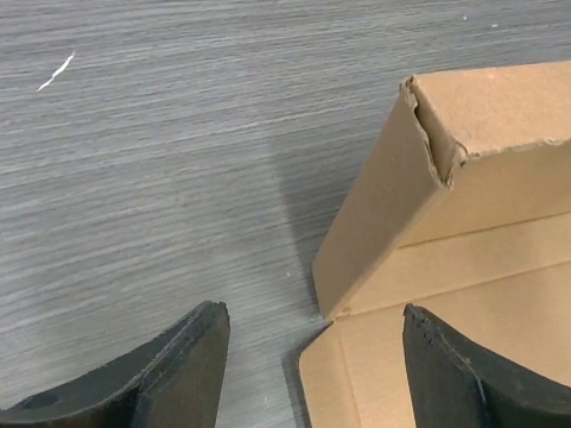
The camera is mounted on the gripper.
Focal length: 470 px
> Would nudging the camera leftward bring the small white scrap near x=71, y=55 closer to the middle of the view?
yes
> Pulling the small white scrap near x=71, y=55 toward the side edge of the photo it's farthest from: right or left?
right
